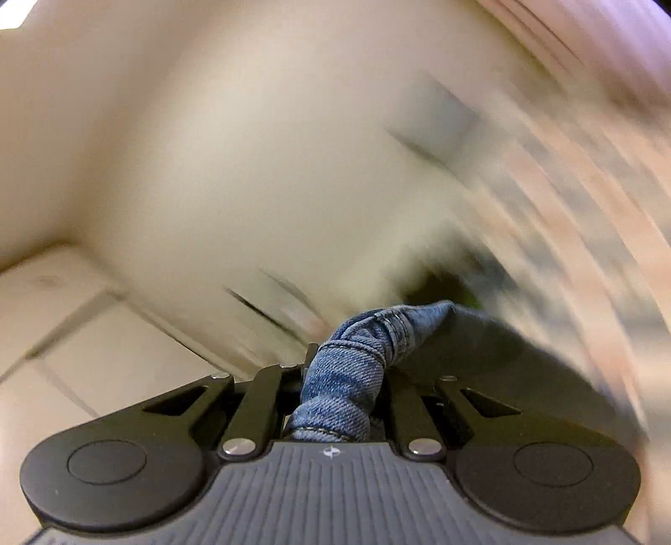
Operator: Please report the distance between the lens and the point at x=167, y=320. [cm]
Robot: 187.6cm or so.
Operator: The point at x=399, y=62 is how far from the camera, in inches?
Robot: Approximately 51.6in.
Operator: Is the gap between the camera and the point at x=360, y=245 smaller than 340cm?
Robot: yes
